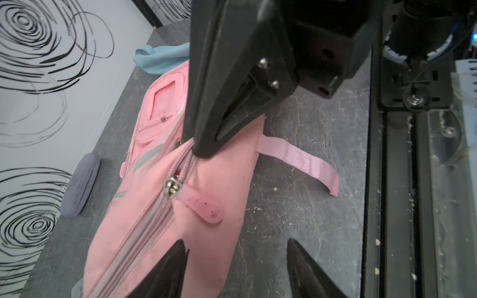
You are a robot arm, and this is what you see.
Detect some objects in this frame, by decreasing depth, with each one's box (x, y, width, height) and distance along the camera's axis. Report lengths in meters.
- light blue cloth: [133, 43, 57, 32]; 0.460 m
- pink backpack: [83, 61, 255, 237]; 0.102 m

